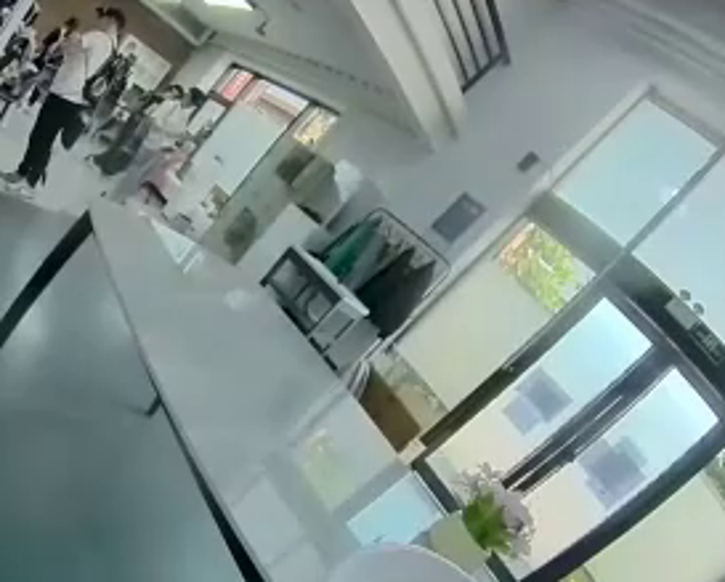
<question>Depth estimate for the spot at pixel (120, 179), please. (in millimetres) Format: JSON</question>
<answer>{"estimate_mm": 3959}</answer>
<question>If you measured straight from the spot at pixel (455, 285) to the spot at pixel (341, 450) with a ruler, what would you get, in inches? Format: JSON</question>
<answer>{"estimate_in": 133.9}</answer>
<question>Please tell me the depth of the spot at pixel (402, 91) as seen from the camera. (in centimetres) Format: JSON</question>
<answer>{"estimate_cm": 356.9}</answer>
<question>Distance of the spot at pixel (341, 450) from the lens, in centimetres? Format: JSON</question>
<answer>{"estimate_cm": 68.9}</answer>
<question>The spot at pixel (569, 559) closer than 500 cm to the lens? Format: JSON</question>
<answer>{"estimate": true}</answer>
